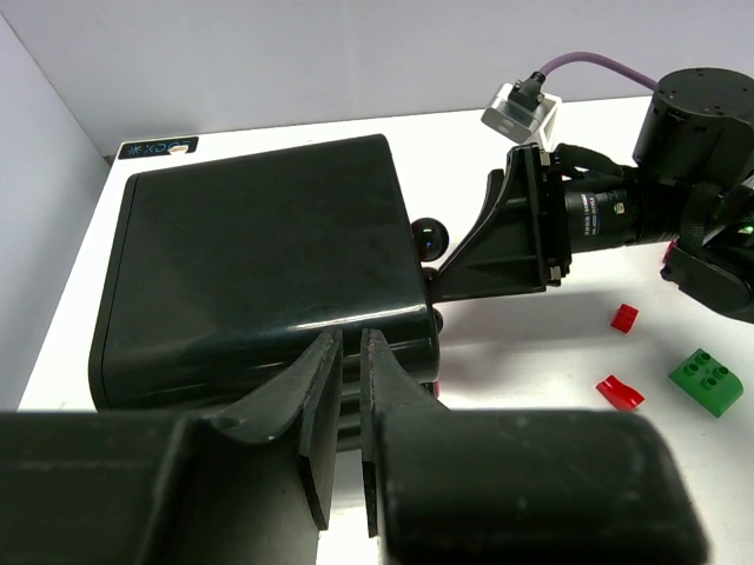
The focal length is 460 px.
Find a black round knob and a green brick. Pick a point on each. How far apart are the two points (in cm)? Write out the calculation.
Black round knob: at (430, 234), depth ~ 31.2 cm
Green brick: at (700, 376), depth ~ 38.6 cm
Offset in the image plane ~ 26.3 cm
Depth offset = 38.6 - 31.2 = 7.4 cm
Distance = sqrt(offset in the image plane**2 + depth offset**2) = sqrt(26.3**2 + 7.4**2) = 27.3 cm
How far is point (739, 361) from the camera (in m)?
0.408
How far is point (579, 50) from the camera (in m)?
0.570
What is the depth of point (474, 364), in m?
0.427
